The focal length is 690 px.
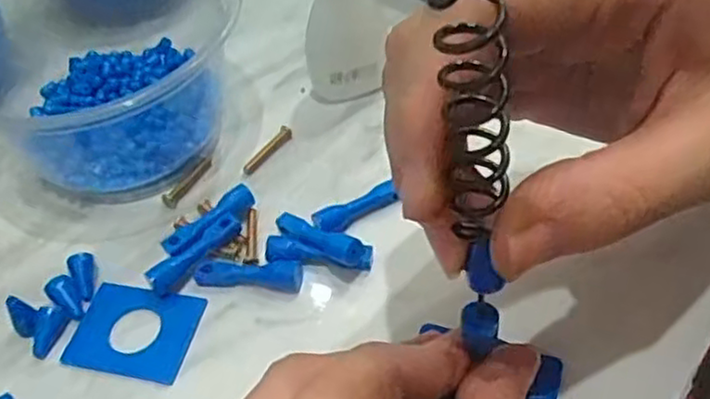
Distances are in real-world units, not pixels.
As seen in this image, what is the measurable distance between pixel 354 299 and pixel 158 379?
2.68 inches

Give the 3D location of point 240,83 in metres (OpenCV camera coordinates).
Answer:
(-0.052, -0.053, 0.317)

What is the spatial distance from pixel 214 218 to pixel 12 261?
0.08m

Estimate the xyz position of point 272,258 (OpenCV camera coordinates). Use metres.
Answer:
(-0.029, 0.021, 0.244)

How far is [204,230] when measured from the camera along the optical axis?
0.25 m

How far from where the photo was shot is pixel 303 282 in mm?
239

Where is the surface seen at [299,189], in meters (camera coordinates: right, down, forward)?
(-0.021, -0.004, 0.266)

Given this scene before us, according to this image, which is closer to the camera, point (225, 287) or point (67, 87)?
point (225, 287)

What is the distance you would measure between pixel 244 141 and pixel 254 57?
2.16 inches

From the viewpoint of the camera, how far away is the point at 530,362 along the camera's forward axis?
18.8 cm

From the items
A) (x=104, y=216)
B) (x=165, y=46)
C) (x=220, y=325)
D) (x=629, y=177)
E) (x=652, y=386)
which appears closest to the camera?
(x=629, y=177)

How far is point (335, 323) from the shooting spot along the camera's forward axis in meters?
0.23

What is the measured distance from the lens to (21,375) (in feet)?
0.74

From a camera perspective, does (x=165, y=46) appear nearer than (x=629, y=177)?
No

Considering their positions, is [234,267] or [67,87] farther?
[67,87]

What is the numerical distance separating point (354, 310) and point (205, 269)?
5.5cm

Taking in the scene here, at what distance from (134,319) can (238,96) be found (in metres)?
0.12

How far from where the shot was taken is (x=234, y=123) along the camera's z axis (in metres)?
0.30

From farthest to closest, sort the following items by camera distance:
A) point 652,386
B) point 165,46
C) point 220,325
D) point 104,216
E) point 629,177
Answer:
1. point 165,46
2. point 104,216
3. point 220,325
4. point 652,386
5. point 629,177

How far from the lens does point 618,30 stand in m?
0.15

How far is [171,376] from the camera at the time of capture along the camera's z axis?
22.3 centimetres

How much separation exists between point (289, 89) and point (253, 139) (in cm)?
3.4

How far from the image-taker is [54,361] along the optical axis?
22.9 cm
